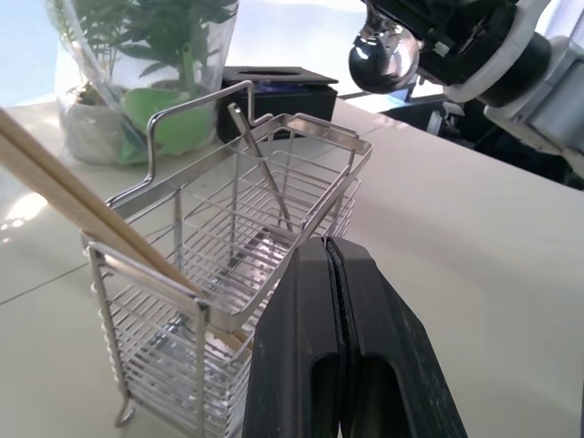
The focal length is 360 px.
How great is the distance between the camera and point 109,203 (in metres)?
0.17

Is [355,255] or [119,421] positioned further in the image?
[119,421]

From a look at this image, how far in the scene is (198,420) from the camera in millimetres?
192

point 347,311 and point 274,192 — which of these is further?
point 274,192

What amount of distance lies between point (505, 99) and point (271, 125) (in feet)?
0.54

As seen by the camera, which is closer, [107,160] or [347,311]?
[347,311]

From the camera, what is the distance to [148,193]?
18.8 cm

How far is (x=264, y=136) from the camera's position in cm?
28.4

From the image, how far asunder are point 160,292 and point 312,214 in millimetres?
86

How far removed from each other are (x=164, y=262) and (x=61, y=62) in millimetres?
373

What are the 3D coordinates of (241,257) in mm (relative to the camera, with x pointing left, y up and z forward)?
(45, -34, 336)

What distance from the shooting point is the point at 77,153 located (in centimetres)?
45.0

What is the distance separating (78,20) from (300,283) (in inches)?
15.14

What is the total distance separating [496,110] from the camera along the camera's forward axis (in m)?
0.24

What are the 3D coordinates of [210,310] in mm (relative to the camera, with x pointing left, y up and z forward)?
(30, -34, 136)

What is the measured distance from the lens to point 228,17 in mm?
415

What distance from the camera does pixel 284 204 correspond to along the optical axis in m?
0.30

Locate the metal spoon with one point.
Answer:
(382, 57)
